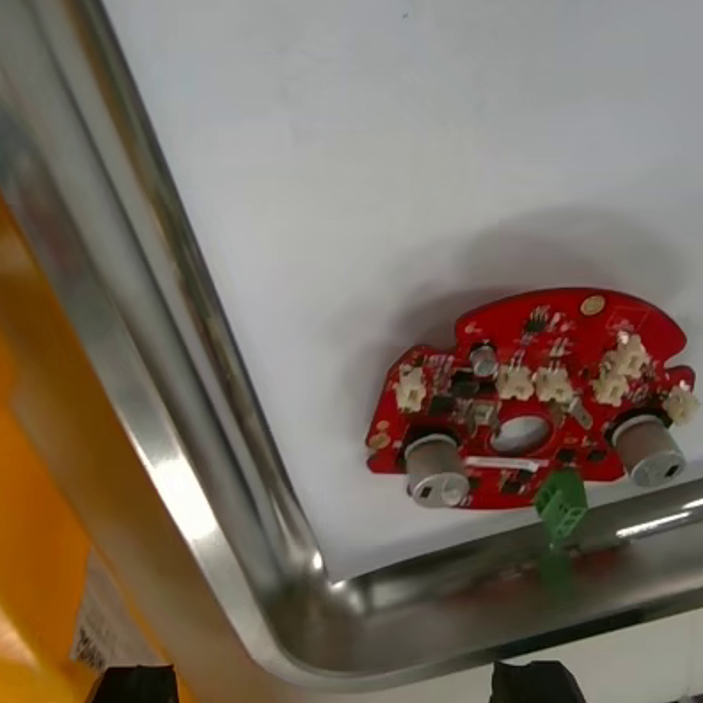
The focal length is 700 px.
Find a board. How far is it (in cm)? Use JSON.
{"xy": [535, 403], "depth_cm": 19.6}
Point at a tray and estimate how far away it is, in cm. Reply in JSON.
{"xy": [125, 359], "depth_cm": 15.2}
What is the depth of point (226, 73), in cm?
14.9
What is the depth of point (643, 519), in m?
0.235
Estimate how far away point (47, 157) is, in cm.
12.9
